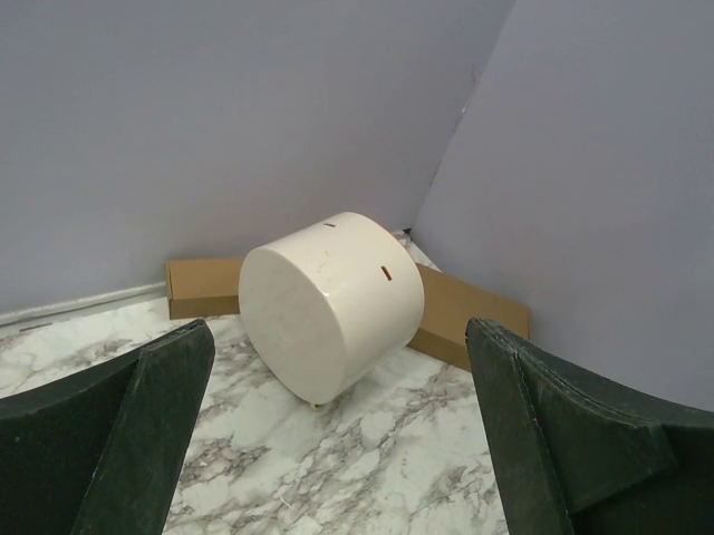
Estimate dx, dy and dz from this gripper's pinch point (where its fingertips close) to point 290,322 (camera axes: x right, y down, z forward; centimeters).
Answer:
(-8.9, 4.9, 44.9)

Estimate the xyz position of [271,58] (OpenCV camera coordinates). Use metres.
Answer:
(-0.127, -0.306, 0.618)

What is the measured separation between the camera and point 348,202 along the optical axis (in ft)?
3.061

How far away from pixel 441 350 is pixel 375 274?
30.8 centimetres

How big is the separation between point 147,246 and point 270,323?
0.258 m

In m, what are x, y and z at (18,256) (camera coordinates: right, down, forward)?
(-0.477, -0.023, 0.601)

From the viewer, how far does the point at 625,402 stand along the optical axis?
0.076 metres

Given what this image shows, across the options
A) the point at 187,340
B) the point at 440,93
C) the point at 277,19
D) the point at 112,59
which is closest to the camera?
the point at 187,340

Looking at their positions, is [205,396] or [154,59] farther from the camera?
[205,396]

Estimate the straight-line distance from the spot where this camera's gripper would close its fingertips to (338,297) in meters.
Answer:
0.385

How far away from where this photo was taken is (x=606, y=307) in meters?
0.801

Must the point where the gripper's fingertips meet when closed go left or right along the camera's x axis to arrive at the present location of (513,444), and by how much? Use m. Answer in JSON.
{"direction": "right", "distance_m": 0.045}

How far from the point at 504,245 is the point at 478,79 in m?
0.350

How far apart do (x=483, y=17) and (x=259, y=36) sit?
1.451 feet

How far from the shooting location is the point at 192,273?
2.447 ft

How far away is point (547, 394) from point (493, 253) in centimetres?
92.2

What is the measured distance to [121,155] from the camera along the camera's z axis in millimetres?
588

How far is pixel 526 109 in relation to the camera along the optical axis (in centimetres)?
83.6

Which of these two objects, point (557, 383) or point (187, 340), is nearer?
point (557, 383)

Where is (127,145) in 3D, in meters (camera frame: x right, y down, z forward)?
(-0.314, -0.172, 0.584)

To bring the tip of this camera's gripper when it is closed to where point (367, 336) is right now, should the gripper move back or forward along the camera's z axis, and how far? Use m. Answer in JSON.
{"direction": "forward", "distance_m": 0.406}

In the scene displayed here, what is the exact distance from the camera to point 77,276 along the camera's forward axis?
0.676 meters

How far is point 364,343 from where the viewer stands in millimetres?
555

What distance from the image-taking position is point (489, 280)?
0.997m

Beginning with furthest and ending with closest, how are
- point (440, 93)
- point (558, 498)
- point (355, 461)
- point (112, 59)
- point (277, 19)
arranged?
1. point (440, 93)
2. point (355, 461)
3. point (277, 19)
4. point (112, 59)
5. point (558, 498)

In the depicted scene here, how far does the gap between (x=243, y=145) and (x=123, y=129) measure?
17.5 centimetres

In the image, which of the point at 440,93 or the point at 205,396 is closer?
the point at 205,396
